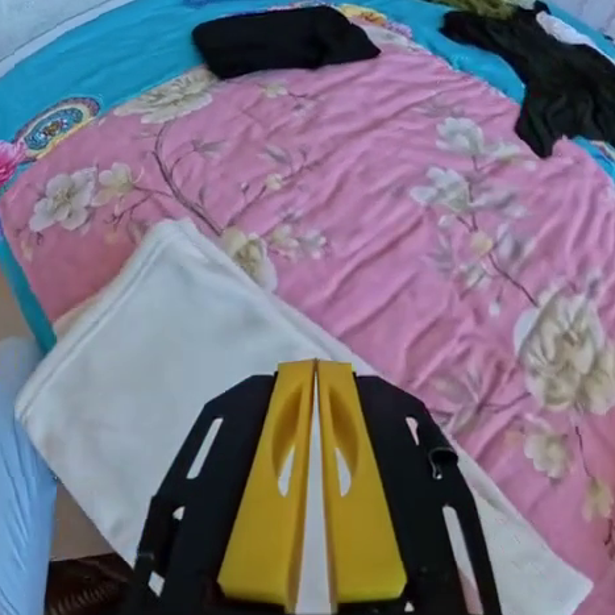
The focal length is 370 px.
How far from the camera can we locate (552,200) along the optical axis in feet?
1.535

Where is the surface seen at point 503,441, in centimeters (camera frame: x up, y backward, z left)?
(-12.9, -32.3, -19.9)

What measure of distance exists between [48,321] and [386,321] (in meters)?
0.406

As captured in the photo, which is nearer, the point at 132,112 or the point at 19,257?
the point at 19,257

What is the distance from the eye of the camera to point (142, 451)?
0.290 meters

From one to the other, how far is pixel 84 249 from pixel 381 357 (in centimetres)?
37.5

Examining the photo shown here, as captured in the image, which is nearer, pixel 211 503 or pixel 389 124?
pixel 211 503

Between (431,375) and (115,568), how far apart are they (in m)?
0.599

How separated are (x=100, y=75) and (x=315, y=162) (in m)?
0.525

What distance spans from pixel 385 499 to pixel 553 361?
40.3cm

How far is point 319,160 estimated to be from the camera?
0.474m

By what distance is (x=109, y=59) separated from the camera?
2.071 feet

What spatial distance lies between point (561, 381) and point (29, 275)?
2.200 feet

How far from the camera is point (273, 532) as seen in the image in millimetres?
63

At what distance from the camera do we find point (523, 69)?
0.624 meters

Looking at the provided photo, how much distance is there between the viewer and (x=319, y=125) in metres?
0.508

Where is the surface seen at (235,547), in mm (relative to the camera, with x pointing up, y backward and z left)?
(-45, -59, 14)

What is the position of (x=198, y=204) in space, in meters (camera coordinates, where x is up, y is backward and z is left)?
(0.127, -0.435, 0.132)

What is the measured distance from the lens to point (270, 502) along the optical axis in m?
0.069

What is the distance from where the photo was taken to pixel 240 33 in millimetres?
584

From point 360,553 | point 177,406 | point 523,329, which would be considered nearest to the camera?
point 360,553

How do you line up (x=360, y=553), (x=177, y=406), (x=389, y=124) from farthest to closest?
1. (x=389, y=124)
2. (x=177, y=406)
3. (x=360, y=553)

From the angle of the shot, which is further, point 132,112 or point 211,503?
point 132,112
